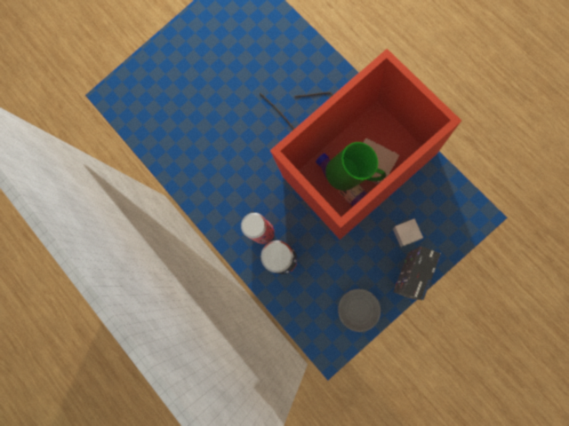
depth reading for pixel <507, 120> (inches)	78.6
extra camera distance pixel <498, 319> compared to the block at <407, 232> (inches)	33.2
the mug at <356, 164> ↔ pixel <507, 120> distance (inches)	48.7
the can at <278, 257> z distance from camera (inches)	38.7
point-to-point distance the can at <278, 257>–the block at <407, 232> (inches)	11.3
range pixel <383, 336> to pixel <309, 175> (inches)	41.0
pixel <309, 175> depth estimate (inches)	44.2
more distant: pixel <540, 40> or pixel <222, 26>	pixel <540, 40>
